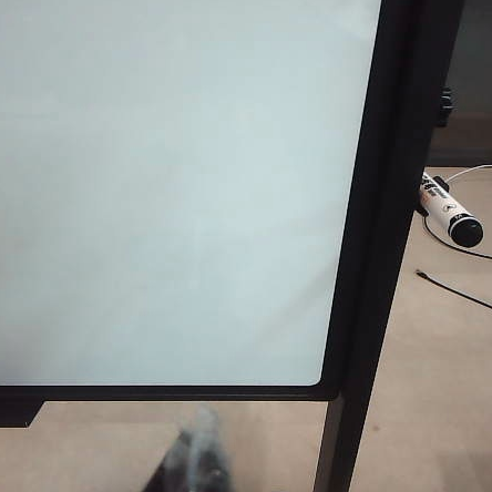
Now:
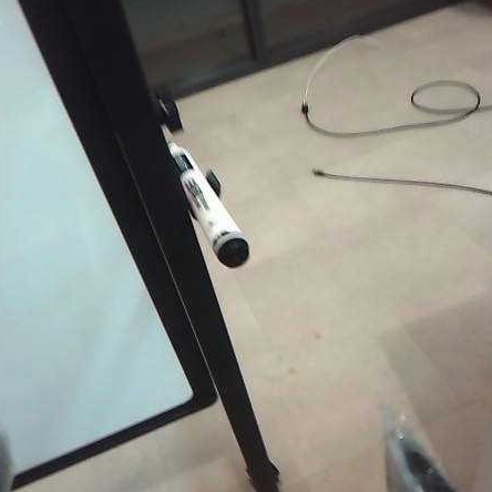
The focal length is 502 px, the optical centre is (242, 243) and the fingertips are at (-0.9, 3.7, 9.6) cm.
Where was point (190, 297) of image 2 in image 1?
[372, 283]
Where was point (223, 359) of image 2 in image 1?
[364, 364]
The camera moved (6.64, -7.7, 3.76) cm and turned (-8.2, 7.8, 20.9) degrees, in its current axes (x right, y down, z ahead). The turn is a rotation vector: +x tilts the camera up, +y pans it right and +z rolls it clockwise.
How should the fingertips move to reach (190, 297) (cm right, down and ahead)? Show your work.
Same point in image 1: (372, 283)
Lens distortion: small
Corrected for the turn = (372, 283) rotated by (8.2, -7.8, -20.9) degrees = (296, 177)
Shift in y = 177 - 297 = -120 px
Pixels from centre = 177 - 243 = -66 px
Depth = (focal length * move down - pixels from centre * move ahead) / shift = (502 * (-7.7) - (-66) * 3.76) / (-120) = (-3865.4 - (-248.16)) / (-120) = -3617.24 / (-120) = 30.1 cm
Right of the camera = (x - centre x) * depth / focal length = (190 - 242) * 30.1 / 502 = -3.1 cm
Down from the camera = (y - centre y) * depth / focal length = (297 - 243) * 30.1 / 502 = 3.2 cm
From the fingertips = (right, down, depth) - fingertips = (-3.1, 3.2, 30.1) - (-0.9, 3.7, 9.6) = (-2.2, -0.5, 20.5) cm
Between the fingers? no
